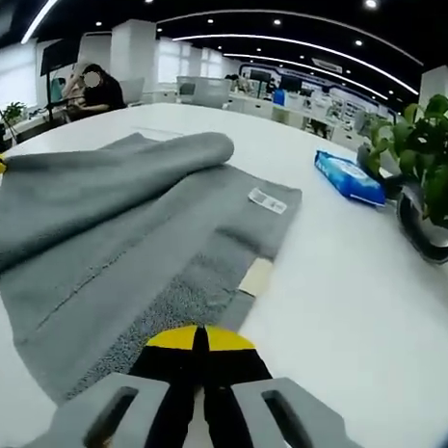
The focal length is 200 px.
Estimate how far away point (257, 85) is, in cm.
429.7
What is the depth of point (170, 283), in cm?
14.1
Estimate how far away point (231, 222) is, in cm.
19.5
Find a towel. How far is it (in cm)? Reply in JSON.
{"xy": [101, 226], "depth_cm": 18.6}
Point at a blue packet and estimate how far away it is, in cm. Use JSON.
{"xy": [349, 176], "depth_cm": 27.5}
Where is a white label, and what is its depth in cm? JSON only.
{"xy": [268, 199], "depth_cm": 23.4}
